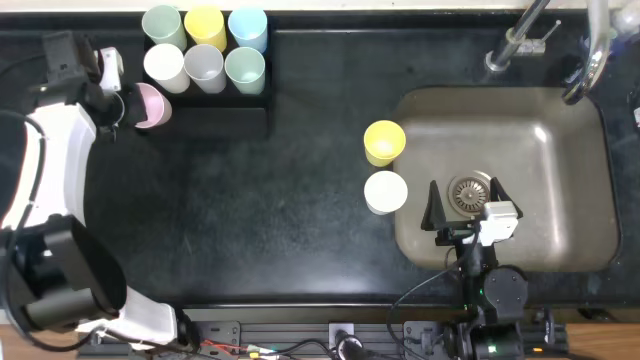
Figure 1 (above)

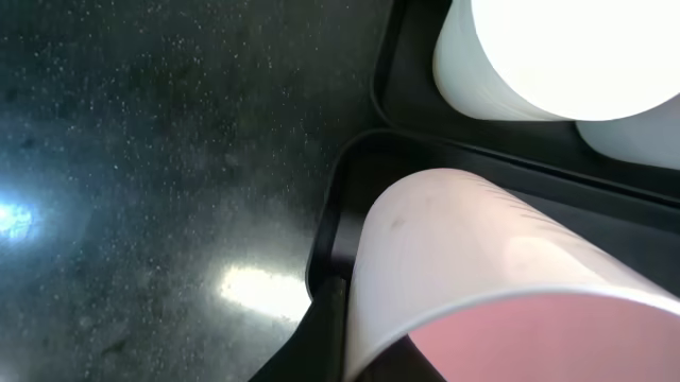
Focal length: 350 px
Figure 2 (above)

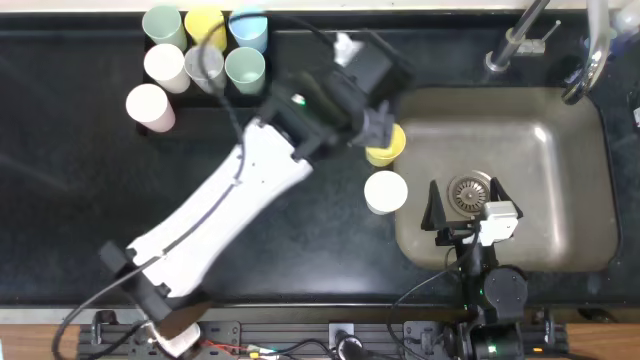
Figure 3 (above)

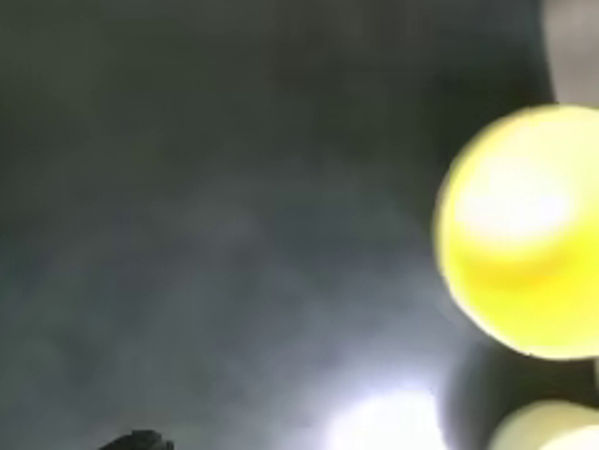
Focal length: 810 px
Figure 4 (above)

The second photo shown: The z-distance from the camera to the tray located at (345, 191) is 7.4 inches.
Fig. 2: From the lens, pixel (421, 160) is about 7.3 inches away.
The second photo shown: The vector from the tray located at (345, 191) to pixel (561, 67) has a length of 4.4 inches.
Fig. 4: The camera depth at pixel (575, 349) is 9.7 inches.
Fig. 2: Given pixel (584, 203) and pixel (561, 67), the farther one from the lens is pixel (584, 203).
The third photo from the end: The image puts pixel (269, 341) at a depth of 7.7 inches.
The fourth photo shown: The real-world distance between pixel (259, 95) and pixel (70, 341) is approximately 4.8 inches.
